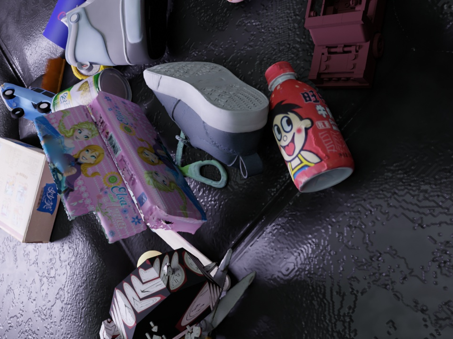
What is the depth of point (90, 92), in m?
0.647
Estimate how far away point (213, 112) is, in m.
0.478
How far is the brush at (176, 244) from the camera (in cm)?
55.9
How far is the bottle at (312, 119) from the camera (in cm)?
44.4
